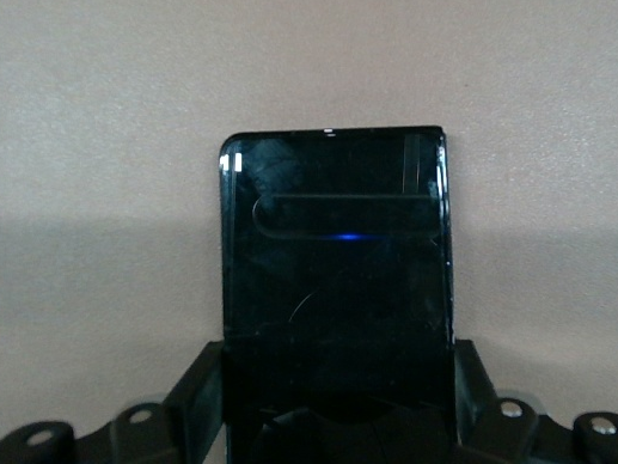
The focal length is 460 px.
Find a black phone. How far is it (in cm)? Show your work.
Location: (338, 339)
Endpoints: (224, 298), (451, 293)
Size in the image = sqrt((451 - 224)^2 + (298 - 293)^2) = 227 px
True size: about 6.8 cm
Distance from the camera = focal length * true size / size in the image = 460 * 6.8 / 227 = 13.8 cm
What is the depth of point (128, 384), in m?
0.146
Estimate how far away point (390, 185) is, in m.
0.141
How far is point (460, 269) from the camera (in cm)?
15.2
